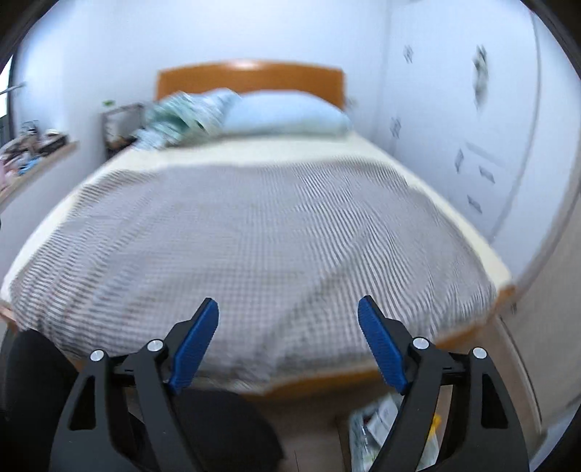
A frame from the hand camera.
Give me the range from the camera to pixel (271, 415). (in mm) 545
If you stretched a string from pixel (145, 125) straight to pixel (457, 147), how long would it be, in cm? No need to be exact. 199
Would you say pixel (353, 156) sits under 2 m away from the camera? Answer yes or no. yes
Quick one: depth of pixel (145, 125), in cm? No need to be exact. 106
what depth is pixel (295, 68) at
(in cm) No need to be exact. 156
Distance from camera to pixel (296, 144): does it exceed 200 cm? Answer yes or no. no
